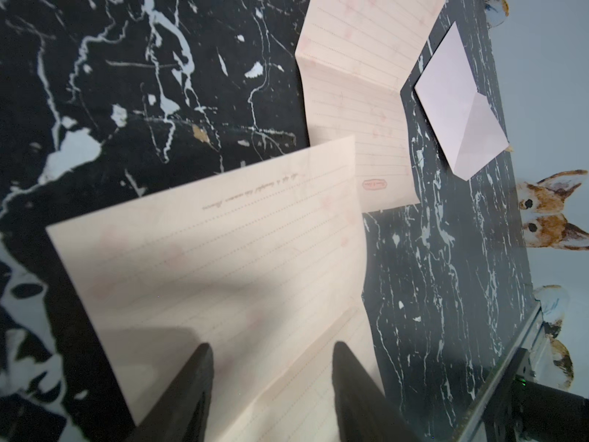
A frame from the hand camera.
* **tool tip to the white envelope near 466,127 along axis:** 297 mm.
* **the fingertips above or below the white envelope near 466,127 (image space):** Below.
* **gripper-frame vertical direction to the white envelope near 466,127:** Up.
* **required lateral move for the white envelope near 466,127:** Right.
